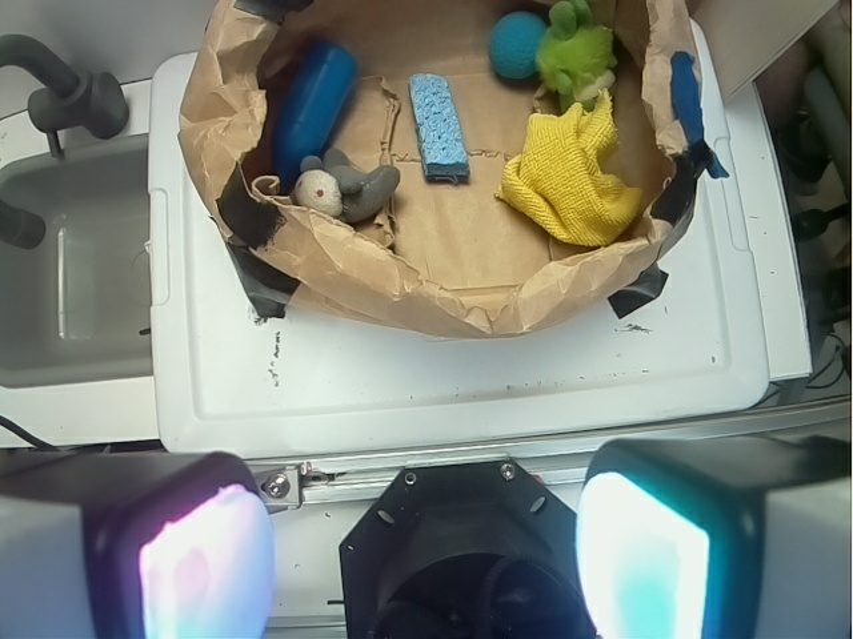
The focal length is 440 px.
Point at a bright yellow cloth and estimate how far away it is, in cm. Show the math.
Position in the image: (555, 183)
Opposite edges: (543, 114), (585, 245)
Span in the image = √((585 - 543)² + (245 - 114)²) = 138 px
True span ≈ 8.0 cm
Depth = focal length · true span / span in the image = 440 · 8.0 / 138 = 25.5 cm
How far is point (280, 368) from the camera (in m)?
0.290
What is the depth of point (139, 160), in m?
0.337
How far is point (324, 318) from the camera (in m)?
0.292
